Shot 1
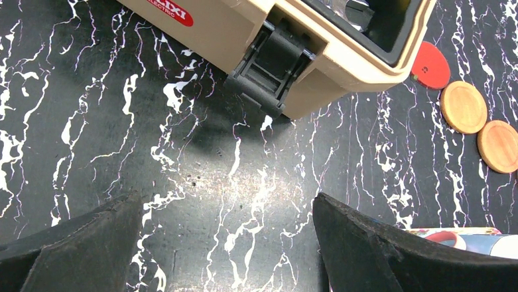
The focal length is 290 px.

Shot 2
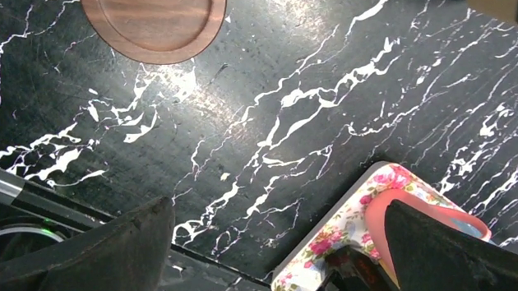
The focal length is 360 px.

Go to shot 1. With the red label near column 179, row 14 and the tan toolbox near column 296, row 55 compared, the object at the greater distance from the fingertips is the red label.
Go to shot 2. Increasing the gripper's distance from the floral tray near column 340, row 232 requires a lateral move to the left.
